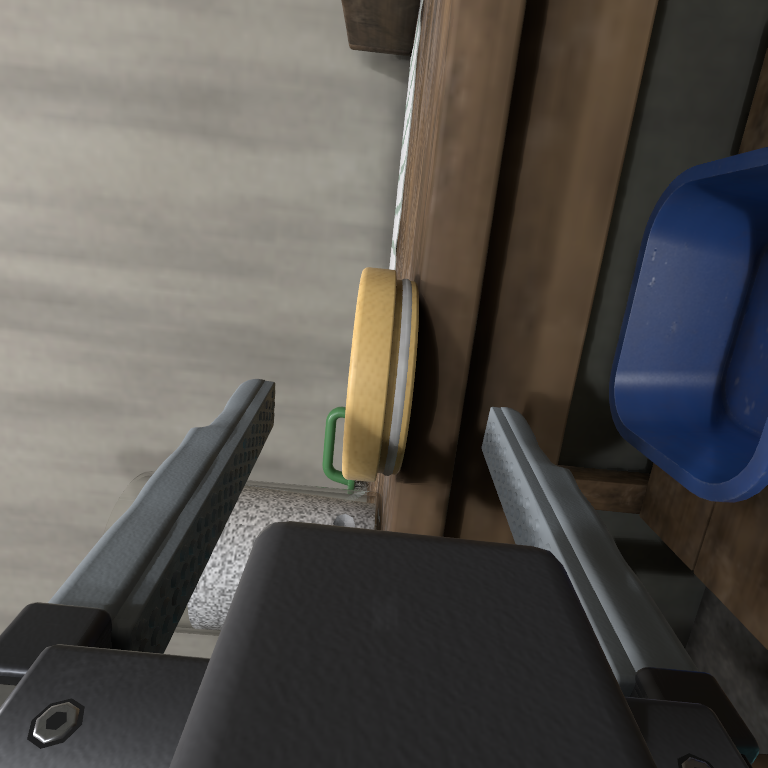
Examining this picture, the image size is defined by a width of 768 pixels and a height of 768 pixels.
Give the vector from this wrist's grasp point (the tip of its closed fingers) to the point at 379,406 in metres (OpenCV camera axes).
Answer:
(-0.001, -0.002, 0.017)

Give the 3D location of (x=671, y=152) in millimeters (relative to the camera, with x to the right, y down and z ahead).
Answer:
(490, -395, 830)

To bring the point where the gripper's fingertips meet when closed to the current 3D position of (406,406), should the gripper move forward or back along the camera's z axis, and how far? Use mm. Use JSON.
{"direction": "forward", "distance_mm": 21}

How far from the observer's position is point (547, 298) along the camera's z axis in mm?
257

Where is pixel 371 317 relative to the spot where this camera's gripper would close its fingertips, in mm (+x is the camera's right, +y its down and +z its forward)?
(-4, -37, 20)

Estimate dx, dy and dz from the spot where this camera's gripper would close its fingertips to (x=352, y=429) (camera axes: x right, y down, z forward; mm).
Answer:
(-11, 7, 20)

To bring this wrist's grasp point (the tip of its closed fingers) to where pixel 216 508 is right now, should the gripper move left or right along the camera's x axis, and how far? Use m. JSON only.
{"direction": "left", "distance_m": 0.037}

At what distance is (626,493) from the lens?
89.1 centimetres

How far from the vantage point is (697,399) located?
70.8 cm

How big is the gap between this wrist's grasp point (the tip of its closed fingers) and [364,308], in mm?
46

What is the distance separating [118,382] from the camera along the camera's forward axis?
0.935 m

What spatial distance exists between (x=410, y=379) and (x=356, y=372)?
0.070 ft

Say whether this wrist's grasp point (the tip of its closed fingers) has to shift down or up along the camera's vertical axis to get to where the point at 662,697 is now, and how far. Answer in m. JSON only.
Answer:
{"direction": "down", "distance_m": 0.034}

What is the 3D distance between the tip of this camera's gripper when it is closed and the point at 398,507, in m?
0.087

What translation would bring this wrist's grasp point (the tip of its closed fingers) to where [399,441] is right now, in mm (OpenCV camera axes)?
(7, 12, 28)

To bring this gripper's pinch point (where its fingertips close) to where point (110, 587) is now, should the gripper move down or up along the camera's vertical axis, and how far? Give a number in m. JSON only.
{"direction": "down", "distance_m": 0.021}

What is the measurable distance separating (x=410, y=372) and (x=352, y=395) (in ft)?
0.079

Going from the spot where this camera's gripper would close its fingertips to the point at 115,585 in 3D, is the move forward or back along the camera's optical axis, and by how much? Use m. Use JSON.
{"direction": "back", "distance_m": 0.091}

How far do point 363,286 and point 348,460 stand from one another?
0.071 metres

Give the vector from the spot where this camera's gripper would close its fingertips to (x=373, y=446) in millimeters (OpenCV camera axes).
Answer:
(-3, 14, 24)
